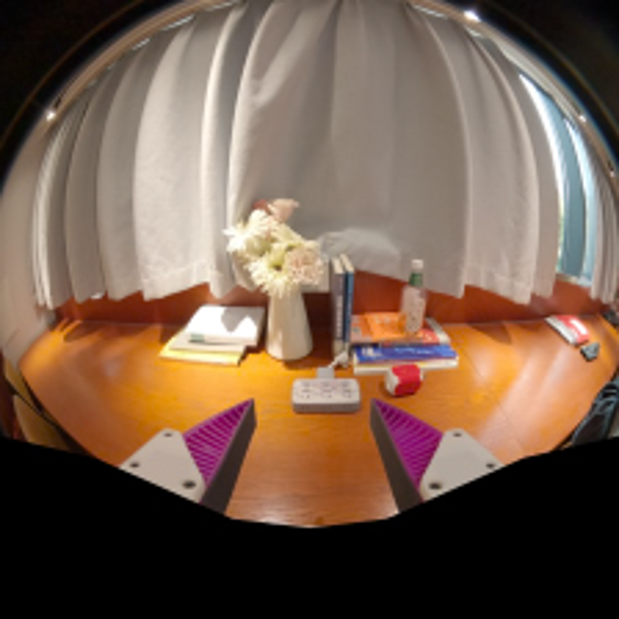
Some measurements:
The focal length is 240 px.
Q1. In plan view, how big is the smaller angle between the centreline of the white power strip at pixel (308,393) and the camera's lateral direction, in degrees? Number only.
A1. 3

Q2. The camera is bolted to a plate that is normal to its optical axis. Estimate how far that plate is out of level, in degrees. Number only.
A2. 64

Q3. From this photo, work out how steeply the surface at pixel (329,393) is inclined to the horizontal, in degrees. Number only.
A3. 1

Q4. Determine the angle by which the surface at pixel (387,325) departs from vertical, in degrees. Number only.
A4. 89

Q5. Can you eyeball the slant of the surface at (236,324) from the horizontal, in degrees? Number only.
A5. 9

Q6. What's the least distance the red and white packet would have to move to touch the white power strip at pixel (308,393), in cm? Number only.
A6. 7.0

